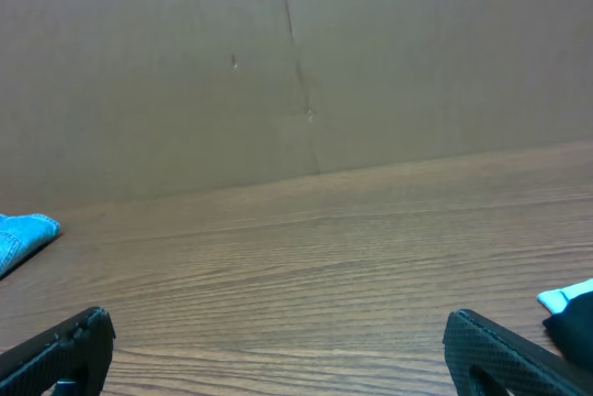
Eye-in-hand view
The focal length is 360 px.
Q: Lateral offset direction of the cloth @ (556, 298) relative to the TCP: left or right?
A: Right for the cloth @ (556, 298).
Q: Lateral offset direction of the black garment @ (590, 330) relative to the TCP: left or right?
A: Right for the black garment @ (590, 330).
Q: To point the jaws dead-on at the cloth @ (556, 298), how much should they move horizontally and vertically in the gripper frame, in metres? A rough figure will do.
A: It's 0.23 metres right and 0.13 metres down.
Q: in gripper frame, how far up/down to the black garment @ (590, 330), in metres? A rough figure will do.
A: Move 0.12 metres down.
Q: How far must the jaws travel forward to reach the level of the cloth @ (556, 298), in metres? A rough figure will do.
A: Approximately 0.16 metres.
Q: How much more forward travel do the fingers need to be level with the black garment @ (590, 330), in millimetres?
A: Looks like 115 millimetres.
